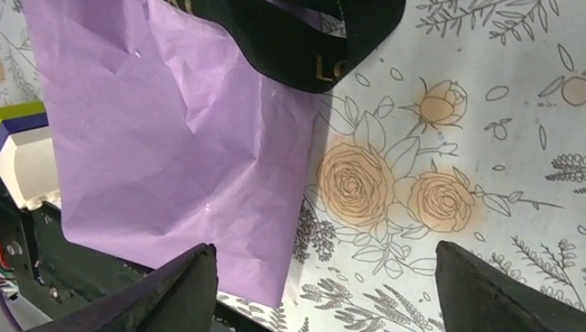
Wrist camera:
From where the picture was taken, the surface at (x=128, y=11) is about 0.237 metres away.
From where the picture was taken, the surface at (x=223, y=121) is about 0.209 metres away.
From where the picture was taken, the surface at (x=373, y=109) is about 0.200 metres away.
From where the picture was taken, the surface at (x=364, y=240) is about 0.222 metres away.
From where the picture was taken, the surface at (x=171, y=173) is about 0.226 metres away.
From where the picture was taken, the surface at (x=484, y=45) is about 0.166 metres away.
